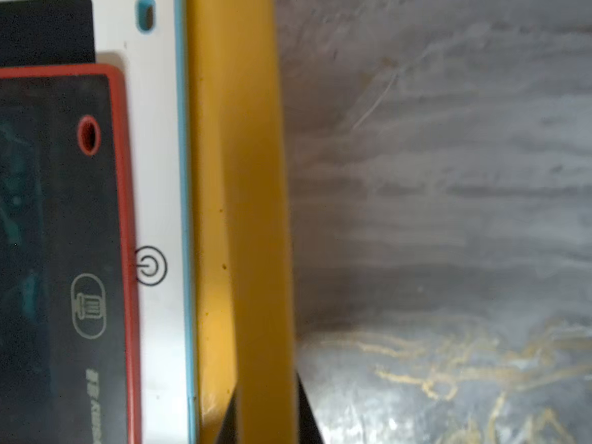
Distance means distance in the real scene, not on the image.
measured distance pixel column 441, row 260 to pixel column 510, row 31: 6.1 centimeters.
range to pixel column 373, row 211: 10.4 centimeters.
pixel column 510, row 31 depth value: 9.2 centimeters.
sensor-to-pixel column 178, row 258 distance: 10.7 centimeters.
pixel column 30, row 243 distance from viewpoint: 10.7 centimeters.
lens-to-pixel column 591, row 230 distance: 9.8 centimeters.
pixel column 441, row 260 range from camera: 10.4 centimeters.
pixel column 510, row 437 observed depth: 11.1 centimeters.
